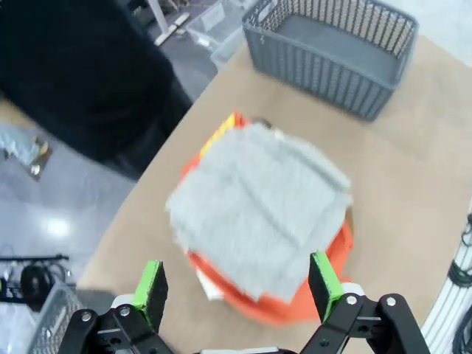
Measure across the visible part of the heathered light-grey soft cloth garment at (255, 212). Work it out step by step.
Real size: about 17.1 cm
Edges: (216, 267), (307, 142)
Size in pixels = sqrt((307 - 216)^2 + (267 - 142)^2) = 155 px
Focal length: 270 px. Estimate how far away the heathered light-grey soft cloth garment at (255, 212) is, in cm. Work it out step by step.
Depth = focal length * real size / size in pixels = 270 * 17.1 / 155 = 29.8 cm
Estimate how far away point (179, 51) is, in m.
1.747
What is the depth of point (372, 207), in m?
0.415
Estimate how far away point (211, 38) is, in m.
1.562
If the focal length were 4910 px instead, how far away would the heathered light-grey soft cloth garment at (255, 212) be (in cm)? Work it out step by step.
Depth = focal length * real size / size in pixels = 4910 * 17.1 / 155 = 541.7 cm
